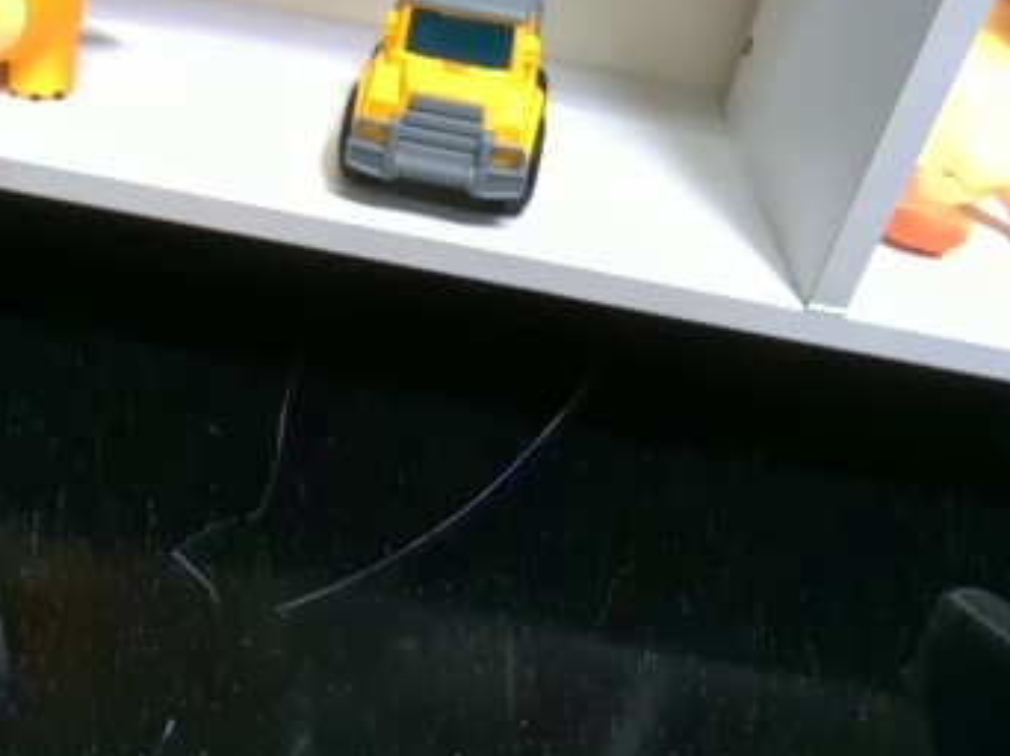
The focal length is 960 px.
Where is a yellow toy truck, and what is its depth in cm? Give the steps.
Location: (444, 116)
Opposite edges: (377, 48), (544, 85)
Size in the image = sqrt((544 - 377)^2 + (85 - 48)^2) = 171 px
Physical size ≈ 5.2 cm
Depth = focal length * physical size / size in the image = 960 * 5.2 / 171 = 29.2 cm
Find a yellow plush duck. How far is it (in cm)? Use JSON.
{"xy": [990, 143], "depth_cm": 34.1}
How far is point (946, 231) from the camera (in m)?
0.339
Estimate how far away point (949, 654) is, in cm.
9.2
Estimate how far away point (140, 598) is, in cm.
28.1
